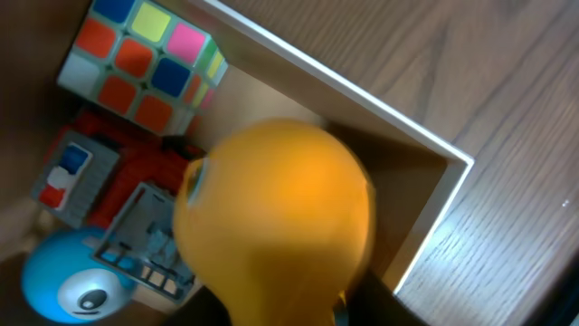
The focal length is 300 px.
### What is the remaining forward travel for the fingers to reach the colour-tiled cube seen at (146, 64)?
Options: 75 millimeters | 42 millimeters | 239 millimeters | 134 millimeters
75 millimeters

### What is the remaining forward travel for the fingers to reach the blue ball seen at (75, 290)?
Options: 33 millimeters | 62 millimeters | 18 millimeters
33 millimeters

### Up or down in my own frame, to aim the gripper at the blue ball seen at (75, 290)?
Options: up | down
down

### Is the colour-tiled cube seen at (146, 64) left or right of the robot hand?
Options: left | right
left

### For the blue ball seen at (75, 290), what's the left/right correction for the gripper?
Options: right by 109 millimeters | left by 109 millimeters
left by 109 millimeters

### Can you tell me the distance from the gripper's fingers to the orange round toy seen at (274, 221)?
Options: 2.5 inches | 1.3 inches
1.3 inches

